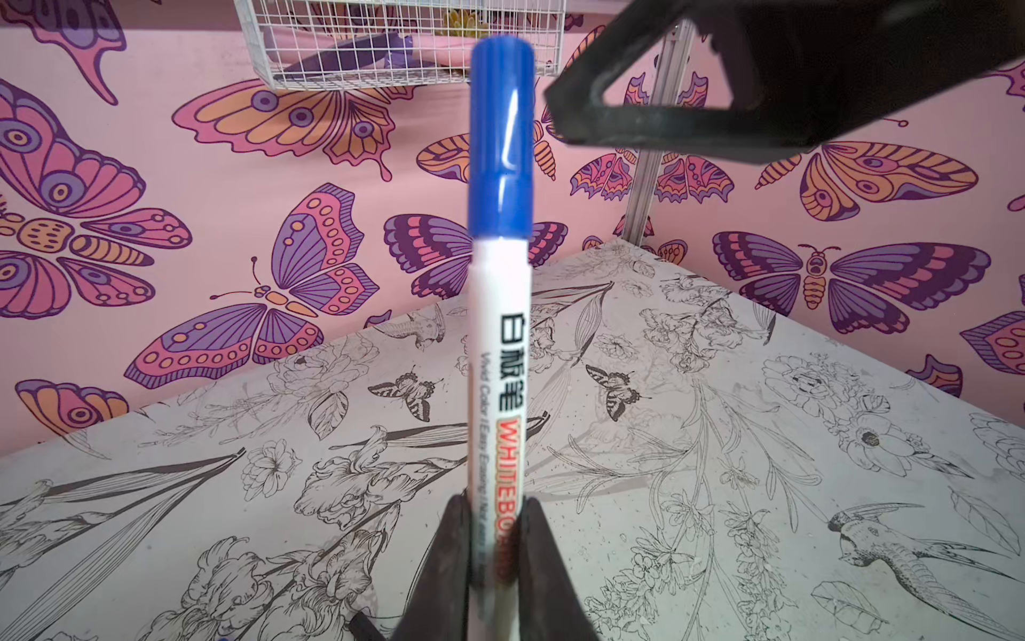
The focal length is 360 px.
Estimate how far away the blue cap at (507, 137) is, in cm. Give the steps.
Actual size ≈ 1.2 cm
Endpoints: (470, 137), (533, 138)
Size in the image = √((533 - 470)² + (138 - 137)²) = 63 px
Distance from the camera = focal length × actual size / size in the image = 360 × 1.2 / 63 = 6.9 cm
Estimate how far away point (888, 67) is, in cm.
8.7
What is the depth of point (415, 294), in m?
0.604
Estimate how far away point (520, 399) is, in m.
0.080
